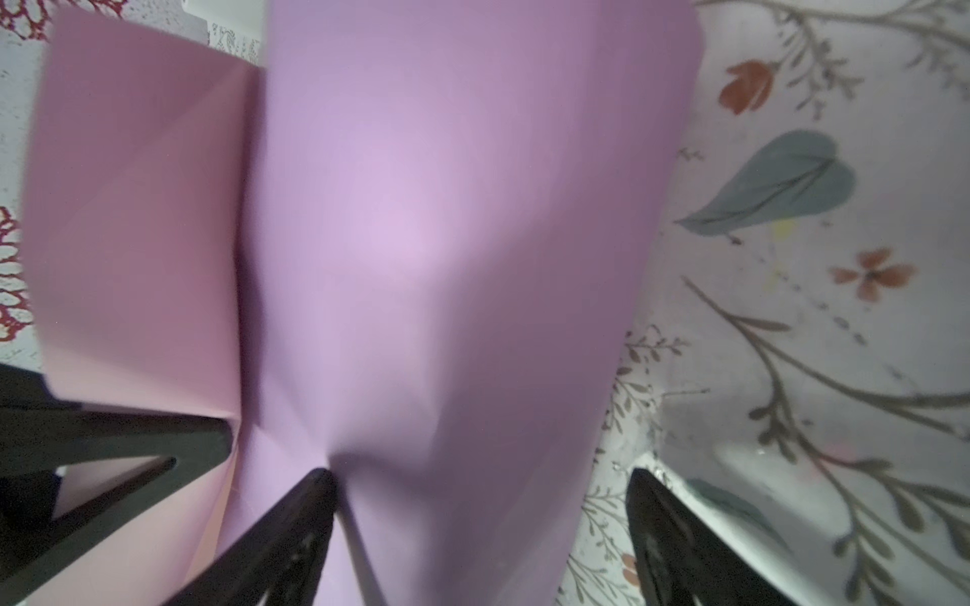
Prompt: So if I just push forward from here, do I pass within 43 mm of the lilac paper at pixel (466, 150)? Return a boolean.
Response: false

Prompt: What is the depth value of the lilac paper at pixel (466, 150)? I need it in millimeters. Answer in a sentence.
Response: Seen from the camera, the lilac paper at pixel (466, 150) lies at a depth of 59 mm.

